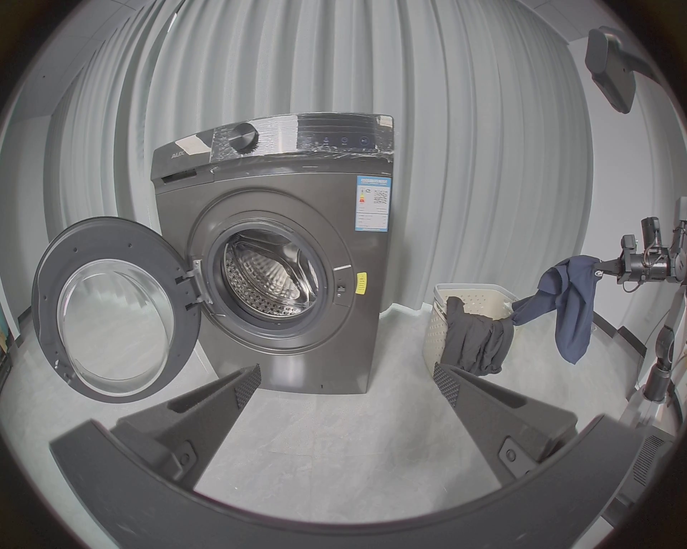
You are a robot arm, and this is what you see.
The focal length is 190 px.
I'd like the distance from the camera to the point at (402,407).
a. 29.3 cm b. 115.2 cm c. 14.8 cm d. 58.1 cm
d
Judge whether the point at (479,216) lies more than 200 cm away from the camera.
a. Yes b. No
b
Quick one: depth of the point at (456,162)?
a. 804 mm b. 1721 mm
a
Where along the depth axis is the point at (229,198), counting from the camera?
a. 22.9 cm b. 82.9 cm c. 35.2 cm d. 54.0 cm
c
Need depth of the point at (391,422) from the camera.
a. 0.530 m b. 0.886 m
a
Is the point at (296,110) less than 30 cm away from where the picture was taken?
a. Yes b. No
b
